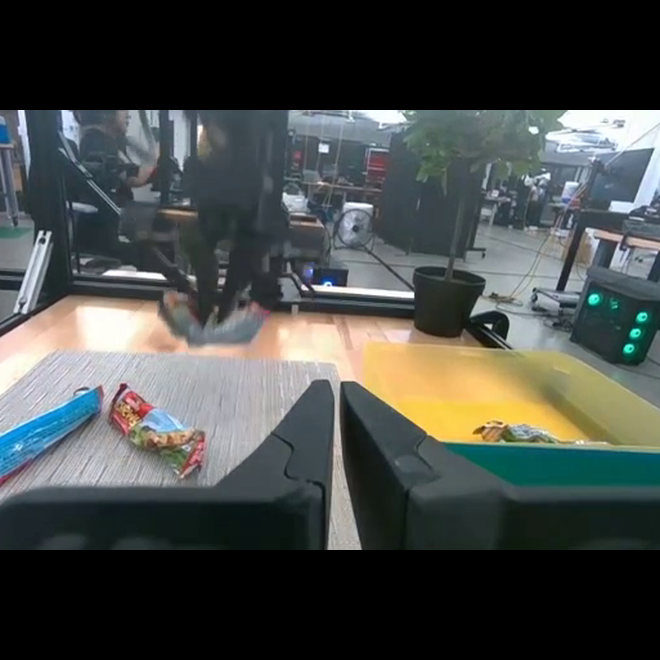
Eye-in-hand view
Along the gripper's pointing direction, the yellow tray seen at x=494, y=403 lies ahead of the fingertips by 337 mm.
